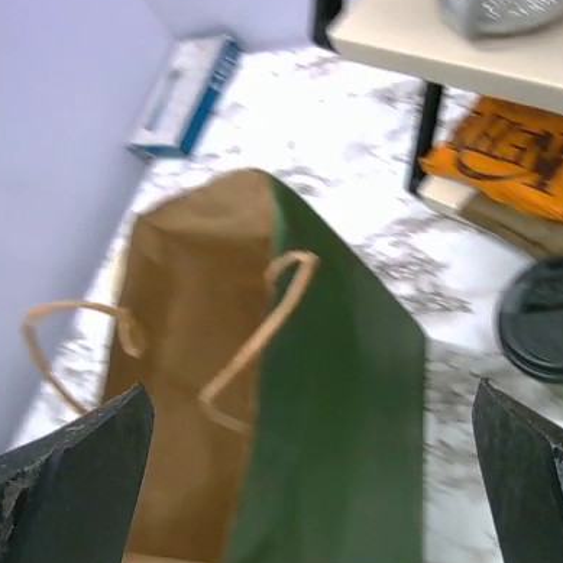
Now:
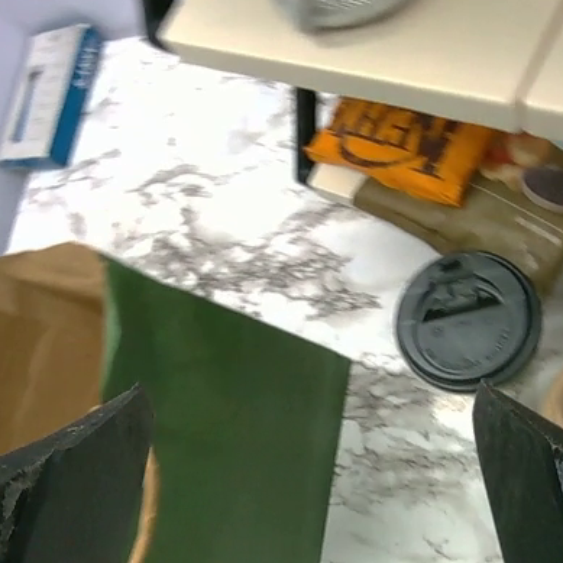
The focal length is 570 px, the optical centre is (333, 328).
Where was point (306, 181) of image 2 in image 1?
[415, 191]
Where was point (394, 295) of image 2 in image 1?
[487, 301]
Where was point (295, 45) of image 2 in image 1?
[454, 48]
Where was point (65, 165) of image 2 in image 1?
[188, 156]
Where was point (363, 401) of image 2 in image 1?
[443, 396]
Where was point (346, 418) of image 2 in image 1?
[425, 410]
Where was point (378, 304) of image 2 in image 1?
[469, 309]
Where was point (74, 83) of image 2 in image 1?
[211, 85]
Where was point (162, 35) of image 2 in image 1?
[332, 33]
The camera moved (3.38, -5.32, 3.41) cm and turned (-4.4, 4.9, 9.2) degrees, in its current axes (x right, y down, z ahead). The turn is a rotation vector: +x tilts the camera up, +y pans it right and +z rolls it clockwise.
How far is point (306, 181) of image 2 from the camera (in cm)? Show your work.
In image 1: (415, 191)
Lens distortion: small
Without the rotation = (415, 191) rotated by (4.4, -4.9, -9.2) degrees = (340, 137)
Shift in y = 137 - 181 = -44 px
Pixels from centre = 137 - 328 = -191 px
Depth = (focal length * move down - pixels from centre * move ahead) / shift = (570 * (-5.32) - (-191) * 3.41) / (-44) = (-3032.4 - (-651.31)) / (-44) = -2381.09 / (-44) = 54.1 cm
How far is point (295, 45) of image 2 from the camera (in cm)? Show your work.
In image 1: (454, 48)
Lens distortion: small
Without the rotation = (454, 48) rotated by (4.4, -4.9, -9.2) degrees = (357, -17)
Shift in x = 357 - 295 = 62 px
Pixels from centre = 357 - 333 = 24 px
Depth = (focal length * move right - pixels from centre * move ahead) / shift = (570 * 3.38 - 24 * 3.41) / 62 = (1926.6 - 81.84) / 62 = 1844.76 / 62 = 29.8 cm
